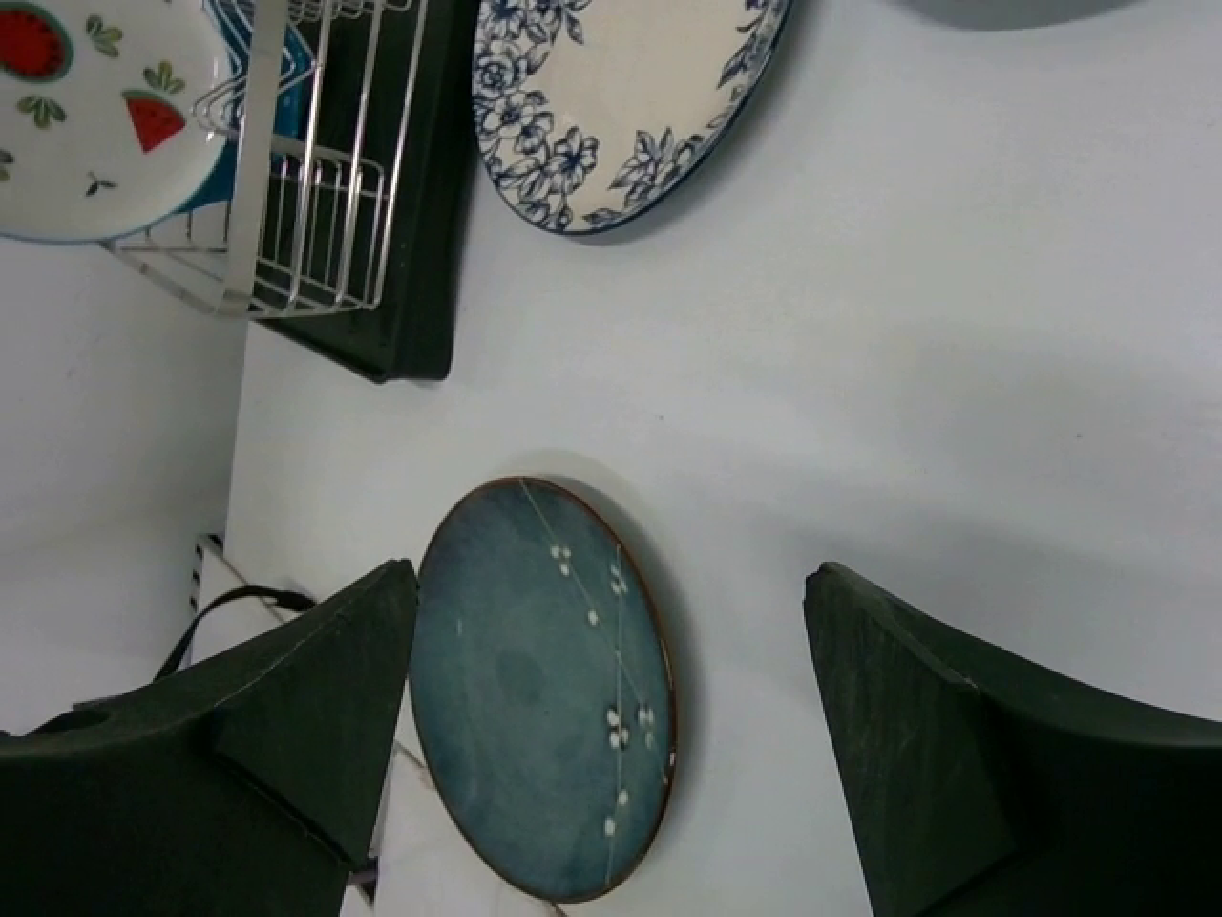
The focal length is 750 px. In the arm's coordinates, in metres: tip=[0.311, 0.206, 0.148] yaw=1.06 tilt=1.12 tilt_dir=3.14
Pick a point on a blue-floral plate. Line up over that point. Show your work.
Blue-floral plate: pixel (604, 96)
Spot straight below the gripper: (939, 544)
Offset right in the image: about -0.153 m
Offset up in the image: about 0.218 m
Image right, in the arm's axes = (cos(yaw), sin(yaw)) = (cos(1.06), sin(1.06)) = (0.489, 0.872)
Image up, in the arm's axes = (-sin(yaw), cos(yaw)) = (-0.872, 0.489)
Move = offset right * image right + offset up * image up = -0.153 * (0.489, 0.872) + 0.218 * (-0.872, 0.489) = (-0.265, -0.027) m
Target = tip + move = (0.311, 0.206) + (-0.265, -0.027) = (0.046, 0.179) m
Distance to move = sqrt((-0.265)^2 + (-0.027)^2) = 0.266 m
Lined up before the move (within 0.02 m)? 0.266 >= 0.02, so no
